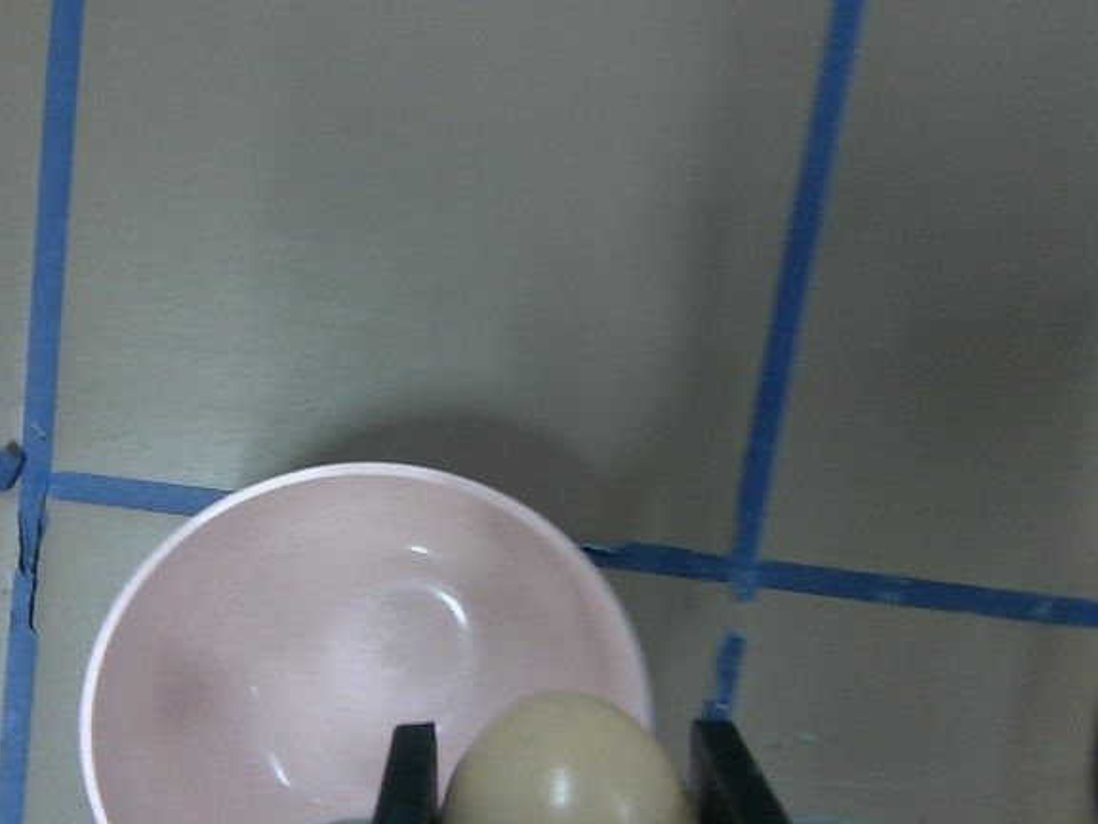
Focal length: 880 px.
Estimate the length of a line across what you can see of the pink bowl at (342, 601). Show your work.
True size ≈ 13.9 cm
Edge pixels: (83, 760), (578, 551)
Apparent size = √((578 - 83)² + (760 - 551)²) = 537 px
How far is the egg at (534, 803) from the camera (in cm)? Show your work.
True size ≈ 3.9 cm
Edge pixels: (445, 803), (691, 803)
Apparent size = 691 - 445 = 246 px
Distance from the camera = focal length × true size / apparent size = 880 × 3.9 / 246 = 14.0 cm
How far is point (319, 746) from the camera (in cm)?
29.4
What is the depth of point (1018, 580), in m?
0.302
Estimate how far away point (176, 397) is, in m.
0.289
